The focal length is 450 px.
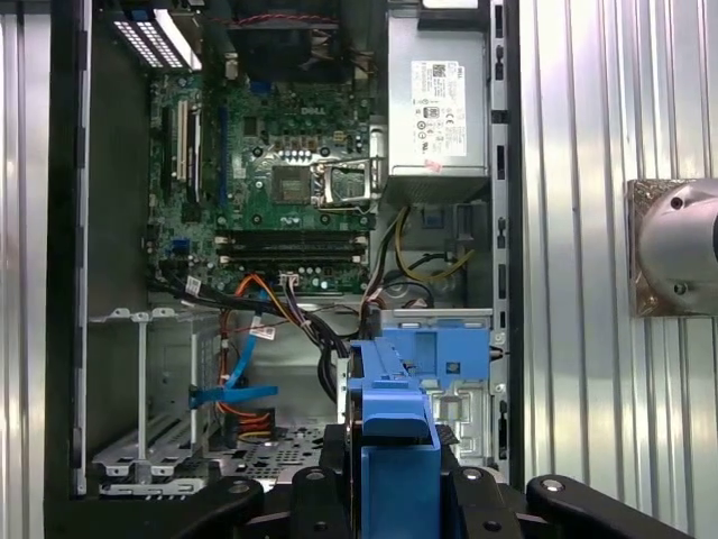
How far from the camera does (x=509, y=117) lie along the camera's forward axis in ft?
1.119

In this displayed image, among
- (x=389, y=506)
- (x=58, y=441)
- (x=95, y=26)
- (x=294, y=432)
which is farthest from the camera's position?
(x=294, y=432)

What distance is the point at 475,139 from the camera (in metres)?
0.352

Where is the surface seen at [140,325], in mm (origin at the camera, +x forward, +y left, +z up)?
(347, 169, -40)

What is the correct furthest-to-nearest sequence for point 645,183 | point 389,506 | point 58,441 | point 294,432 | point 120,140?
point 645,183 > point 294,432 > point 120,140 > point 58,441 > point 389,506

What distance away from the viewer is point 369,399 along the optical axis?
5.11 inches

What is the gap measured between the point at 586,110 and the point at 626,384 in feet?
1.061

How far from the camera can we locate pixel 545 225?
516 millimetres

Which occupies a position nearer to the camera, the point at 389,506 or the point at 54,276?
the point at 389,506

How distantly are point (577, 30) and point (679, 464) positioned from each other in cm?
52.1

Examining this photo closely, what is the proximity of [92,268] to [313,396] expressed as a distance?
0.261 meters

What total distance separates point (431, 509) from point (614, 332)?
1.589 feet

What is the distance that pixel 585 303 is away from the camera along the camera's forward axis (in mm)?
513

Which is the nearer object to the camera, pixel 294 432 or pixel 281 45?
pixel 281 45

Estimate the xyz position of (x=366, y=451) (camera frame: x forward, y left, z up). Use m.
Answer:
(0.118, -0.003, -0.047)

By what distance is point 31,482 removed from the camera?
0.497 metres

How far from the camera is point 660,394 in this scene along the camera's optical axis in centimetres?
51.1

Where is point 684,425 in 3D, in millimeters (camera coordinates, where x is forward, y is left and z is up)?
(510, -381, -174)

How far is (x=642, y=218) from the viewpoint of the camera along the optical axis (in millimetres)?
504

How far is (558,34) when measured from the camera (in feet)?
1.713

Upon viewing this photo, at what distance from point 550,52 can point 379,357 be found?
0.495 meters

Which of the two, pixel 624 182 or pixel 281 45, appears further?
pixel 624 182

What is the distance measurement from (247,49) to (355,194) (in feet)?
0.577
